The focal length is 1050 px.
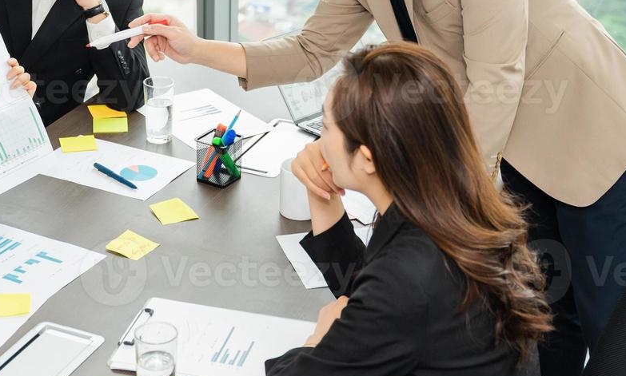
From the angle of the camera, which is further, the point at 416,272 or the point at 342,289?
the point at 342,289

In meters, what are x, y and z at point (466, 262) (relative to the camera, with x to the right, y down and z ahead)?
(0.23, 0.11, 1.62)

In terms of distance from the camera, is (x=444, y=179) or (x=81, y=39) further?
(x=81, y=39)

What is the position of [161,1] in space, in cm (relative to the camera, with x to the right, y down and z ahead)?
(-60, -74, 410)

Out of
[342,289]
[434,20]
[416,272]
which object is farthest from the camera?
[434,20]

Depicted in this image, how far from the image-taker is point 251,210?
2355 millimetres

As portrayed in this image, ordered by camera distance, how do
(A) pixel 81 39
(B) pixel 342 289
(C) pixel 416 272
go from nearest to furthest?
(C) pixel 416 272
(B) pixel 342 289
(A) pixel 81 39

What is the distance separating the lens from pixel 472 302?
5.35ft

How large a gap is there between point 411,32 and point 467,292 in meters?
1.01

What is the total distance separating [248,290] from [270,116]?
0.92 metres

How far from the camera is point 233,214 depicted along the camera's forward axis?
2331 millimetres

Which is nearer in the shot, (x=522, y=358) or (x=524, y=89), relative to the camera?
(x=522, y=358)

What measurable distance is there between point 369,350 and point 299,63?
4.06ft

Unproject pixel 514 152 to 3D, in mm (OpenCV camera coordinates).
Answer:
(461, -83, 2453)

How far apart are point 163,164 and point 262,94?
1.92ft

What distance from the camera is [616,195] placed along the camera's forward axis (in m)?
2.45

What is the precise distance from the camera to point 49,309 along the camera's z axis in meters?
1.94

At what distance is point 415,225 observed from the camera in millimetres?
1667

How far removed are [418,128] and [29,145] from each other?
3.53 feet

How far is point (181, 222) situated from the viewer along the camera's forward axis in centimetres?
228

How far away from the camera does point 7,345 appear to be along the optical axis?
1831mm

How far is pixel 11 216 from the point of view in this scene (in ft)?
7.41

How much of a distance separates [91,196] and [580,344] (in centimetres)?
123
